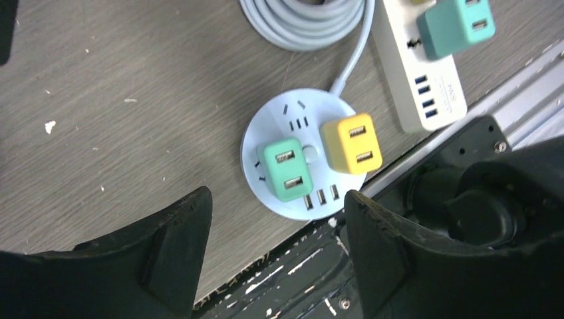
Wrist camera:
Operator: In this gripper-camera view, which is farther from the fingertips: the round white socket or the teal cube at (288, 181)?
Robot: The round white socket.
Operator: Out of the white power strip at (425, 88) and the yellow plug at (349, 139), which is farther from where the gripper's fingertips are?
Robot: The white power strip.
